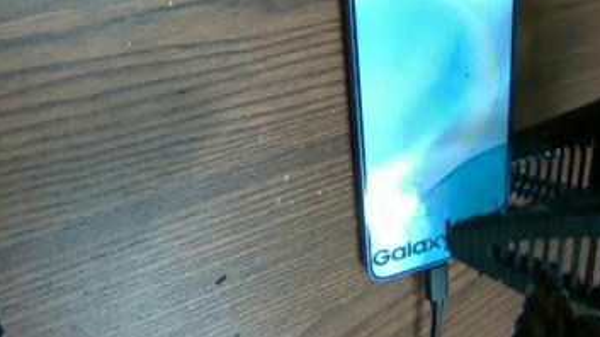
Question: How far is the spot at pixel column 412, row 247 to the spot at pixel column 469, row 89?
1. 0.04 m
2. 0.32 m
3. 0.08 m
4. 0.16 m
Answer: 3.

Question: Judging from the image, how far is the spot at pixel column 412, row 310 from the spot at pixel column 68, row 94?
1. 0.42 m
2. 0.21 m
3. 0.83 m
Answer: 2.

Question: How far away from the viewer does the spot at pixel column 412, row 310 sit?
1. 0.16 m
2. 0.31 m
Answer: 2.

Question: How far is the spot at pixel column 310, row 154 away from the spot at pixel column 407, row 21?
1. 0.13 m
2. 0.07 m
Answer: 2.

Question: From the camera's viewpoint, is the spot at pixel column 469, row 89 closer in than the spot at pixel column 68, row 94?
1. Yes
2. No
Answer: 2.

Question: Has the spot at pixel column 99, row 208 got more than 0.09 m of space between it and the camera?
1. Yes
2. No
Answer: 1.

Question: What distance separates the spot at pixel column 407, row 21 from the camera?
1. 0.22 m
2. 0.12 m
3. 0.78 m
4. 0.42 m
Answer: 1.

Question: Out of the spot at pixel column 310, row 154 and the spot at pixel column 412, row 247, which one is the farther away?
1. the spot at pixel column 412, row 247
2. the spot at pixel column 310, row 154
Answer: 1.

